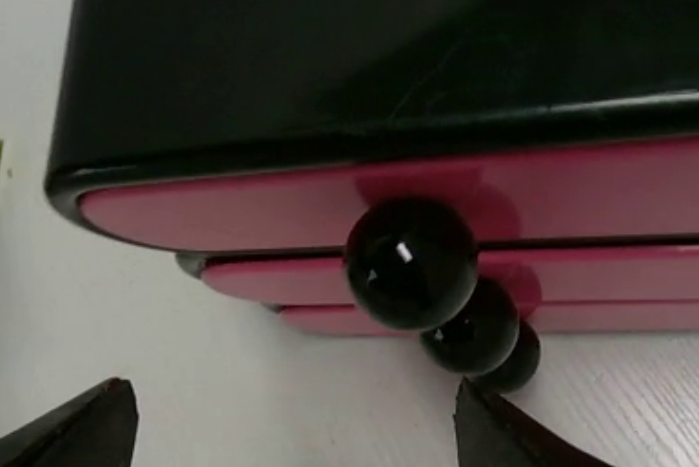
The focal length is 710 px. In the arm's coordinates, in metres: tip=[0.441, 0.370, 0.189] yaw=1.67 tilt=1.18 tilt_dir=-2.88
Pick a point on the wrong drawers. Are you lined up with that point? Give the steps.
Wrong drawers: at (616, 188)
Spot straight below the gripper: (455, 455)
Error right in the picture ≈ 0.066 m
Error up in the picture ≈ 0.039 m
Picture right, in the arm's axes = (cos(yaw), sin(yaw)) = (cos(1.67), sin(1.67)) = (-0.099, 0.995)
Picture up, in the arm's axes = (-sin(yaw), cos(yaw)) = (-0.995, -0.099)
Move = error right × picture right + error up × picture up = 0.066 × (-0.099, 0.995) + 0.039 × (-0.995, -0.099) = (-0.045, 0.062) m
Goal = tip + move = (0.441, 0.370) + (-0.045, 0.062) = (0.396, 0.432) m
Distance to move = √((-0.045)² + 0.062²) = 0.077 m
Lined up (within 0.02 m)? 0.077 ≥ 0.02, so no
